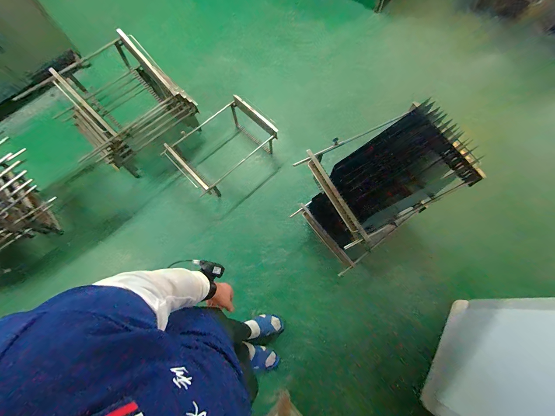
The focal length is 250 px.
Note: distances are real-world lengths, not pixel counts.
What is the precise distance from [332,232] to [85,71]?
182.7 centimetres

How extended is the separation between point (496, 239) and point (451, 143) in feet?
1.38

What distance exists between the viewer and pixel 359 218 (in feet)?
3.31

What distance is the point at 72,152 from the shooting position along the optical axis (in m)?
1.55

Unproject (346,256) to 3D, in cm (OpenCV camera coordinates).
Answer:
(36.7, 26.0, 133.8)

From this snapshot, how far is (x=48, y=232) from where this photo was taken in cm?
152.0

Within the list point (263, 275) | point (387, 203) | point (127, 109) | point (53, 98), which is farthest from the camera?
point (53, 98)

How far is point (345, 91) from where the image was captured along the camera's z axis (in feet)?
6.79

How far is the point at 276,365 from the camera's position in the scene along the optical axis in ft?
4.10

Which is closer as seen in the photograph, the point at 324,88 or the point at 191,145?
the point at 191,145

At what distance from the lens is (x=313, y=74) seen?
2205 millimetres

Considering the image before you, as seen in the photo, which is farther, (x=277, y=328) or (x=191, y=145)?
(x=191, y=145)

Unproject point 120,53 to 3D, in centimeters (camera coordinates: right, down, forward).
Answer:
(-96.9, -95.8, 155.1)

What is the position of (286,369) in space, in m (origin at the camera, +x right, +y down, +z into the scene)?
(0.043, 0.777, 1.205)

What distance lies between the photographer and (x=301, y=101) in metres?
2.33

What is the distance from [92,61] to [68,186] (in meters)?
0.80

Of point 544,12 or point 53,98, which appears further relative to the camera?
point 53,98

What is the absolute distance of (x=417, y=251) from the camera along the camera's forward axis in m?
1.21

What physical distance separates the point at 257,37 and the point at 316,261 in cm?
204.0

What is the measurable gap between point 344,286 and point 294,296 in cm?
28.1

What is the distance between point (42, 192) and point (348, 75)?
2327mm

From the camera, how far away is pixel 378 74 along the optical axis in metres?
2.02

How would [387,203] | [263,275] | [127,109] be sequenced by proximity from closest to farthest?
[387,203] → [263,275] → [127,109]
